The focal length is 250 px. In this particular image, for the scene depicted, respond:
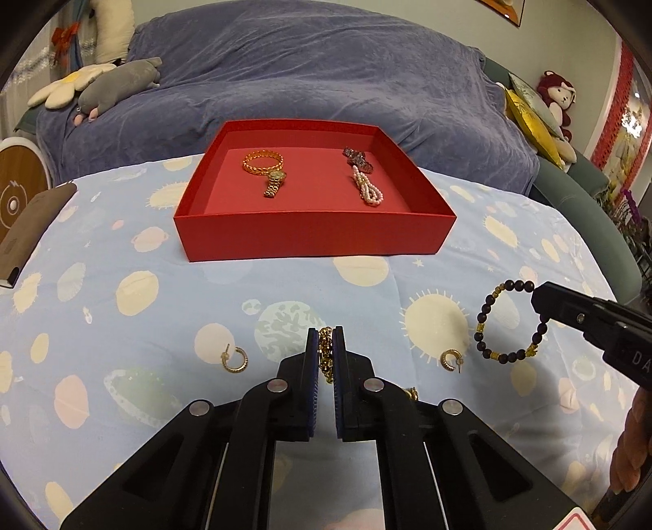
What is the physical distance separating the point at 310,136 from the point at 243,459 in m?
0.396

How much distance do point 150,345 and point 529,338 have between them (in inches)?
13.42

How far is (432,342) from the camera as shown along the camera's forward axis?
181 millimetres

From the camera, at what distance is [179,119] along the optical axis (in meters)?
0.576

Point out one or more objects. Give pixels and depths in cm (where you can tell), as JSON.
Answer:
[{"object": "gold chain", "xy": [326, 350]}, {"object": "red box", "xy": [314, 239], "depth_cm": 20.2}]

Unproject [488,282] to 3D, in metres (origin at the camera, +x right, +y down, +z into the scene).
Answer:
(0.174, 0.009, 0.232)

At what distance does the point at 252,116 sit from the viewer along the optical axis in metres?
0.621

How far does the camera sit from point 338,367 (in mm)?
88

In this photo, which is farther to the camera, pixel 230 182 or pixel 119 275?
pixel 230 182

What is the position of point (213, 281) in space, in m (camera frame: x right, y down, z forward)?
(-0.091, 0.006, 0.188)

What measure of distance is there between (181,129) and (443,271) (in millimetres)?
810

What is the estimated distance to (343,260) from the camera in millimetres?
221

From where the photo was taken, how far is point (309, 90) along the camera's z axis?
65.8 centimetres

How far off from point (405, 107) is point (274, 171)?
73.5 centimetres

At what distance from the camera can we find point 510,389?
0.157 m

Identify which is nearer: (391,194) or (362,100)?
(391,194)

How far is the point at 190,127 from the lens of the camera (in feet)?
1.968

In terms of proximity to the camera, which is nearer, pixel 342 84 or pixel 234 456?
pixel 234 456
